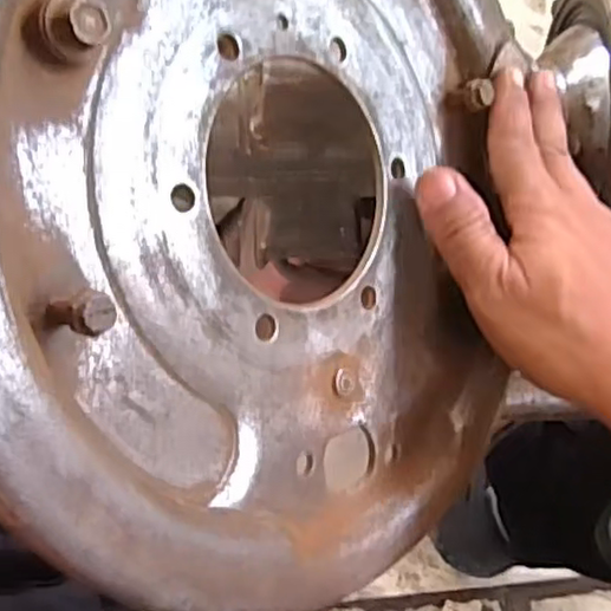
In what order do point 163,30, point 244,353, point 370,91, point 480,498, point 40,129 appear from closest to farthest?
point 40,129, point 163,30, point 244,353, point 370,91, point 480,498

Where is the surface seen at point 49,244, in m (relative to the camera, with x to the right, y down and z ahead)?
(-0.076, -0.018, 0.227)

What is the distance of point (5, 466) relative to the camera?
204 millimetres

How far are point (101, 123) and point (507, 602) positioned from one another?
62.1 centimetres

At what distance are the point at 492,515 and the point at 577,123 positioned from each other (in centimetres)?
33.1

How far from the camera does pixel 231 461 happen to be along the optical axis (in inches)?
10.98

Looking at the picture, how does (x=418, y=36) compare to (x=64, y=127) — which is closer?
(x=64, y=127)

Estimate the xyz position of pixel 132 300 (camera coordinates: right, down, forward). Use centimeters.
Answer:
(-5.5, -0.2, 24.7)

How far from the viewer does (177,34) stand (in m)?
0.254

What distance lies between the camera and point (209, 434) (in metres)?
0.271

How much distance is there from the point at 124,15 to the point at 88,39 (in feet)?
0.101

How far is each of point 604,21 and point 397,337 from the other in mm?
216

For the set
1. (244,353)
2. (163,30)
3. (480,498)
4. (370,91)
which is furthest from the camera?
(480,498)

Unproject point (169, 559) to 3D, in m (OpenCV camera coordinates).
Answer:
(-0.042, 0.076, 0.242)

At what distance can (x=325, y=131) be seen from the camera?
1.360 feet

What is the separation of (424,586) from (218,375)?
0.508 m

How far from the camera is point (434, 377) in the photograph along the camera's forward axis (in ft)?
1.161

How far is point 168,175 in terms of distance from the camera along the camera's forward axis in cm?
25.3

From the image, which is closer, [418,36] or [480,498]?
[418,36]

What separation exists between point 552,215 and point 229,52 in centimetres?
14.4

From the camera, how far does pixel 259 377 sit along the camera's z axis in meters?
0.283

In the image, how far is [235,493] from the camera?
0.277 metres

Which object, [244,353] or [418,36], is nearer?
[244,353]
